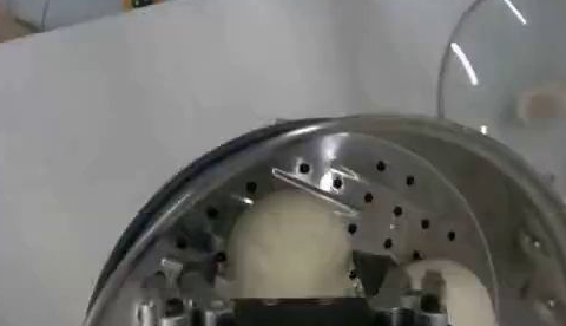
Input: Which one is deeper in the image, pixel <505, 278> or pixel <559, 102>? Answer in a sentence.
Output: As for pixel <559, 102> and pixel <505, 278>, the farther away is pixel <559, 102>.
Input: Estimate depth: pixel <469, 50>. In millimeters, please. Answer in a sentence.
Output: Along the camera's viewing axis, pixel <469, 50> is 452 mm out.
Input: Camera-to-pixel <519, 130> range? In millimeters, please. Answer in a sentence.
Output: Looking through the camera, pixel <519, 130> is about 478 mm away.
